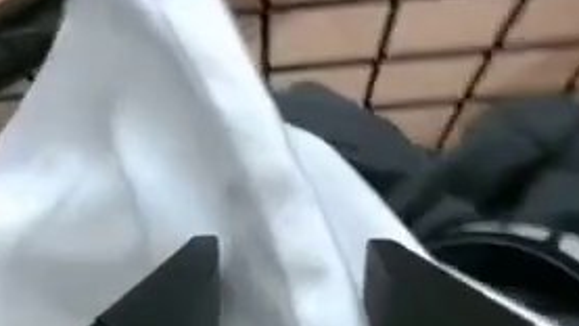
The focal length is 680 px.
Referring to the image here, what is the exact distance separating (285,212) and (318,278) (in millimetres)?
11

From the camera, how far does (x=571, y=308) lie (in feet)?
0.44

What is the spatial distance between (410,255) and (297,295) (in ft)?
0.06

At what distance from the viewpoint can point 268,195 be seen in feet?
0.33

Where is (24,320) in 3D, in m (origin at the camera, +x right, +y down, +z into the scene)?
(-0.053, 0.032, 0.131)

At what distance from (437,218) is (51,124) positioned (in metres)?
0.09

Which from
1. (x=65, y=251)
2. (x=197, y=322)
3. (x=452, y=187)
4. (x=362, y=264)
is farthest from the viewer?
(x=452, y=187)

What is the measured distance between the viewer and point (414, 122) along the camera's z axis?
0.24m

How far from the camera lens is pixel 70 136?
12.4cm

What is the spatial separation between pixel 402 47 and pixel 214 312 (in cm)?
16.8

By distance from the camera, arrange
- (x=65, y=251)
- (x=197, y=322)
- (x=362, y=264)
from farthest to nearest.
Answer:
(x=65, y=251)
(x=362, y=264)
(x=197, y=322)

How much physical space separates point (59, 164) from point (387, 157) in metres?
0.08

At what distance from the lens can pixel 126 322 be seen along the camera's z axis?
73 mm

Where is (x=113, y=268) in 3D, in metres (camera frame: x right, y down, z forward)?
(-0.033, 0.020, 0.125)

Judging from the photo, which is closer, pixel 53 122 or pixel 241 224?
pixel 241 224

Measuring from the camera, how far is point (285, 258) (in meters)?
0.10

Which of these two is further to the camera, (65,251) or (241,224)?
(65,251)

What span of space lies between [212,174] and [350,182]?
22mm

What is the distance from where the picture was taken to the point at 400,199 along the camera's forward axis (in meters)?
0.17

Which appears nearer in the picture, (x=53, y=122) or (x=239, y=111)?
(x=239, y=111)

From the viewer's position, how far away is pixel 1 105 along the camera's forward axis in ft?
0.75

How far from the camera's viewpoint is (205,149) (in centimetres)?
10.7

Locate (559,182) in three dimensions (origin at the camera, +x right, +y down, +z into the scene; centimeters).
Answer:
(6.4, 0.5, 16.9)
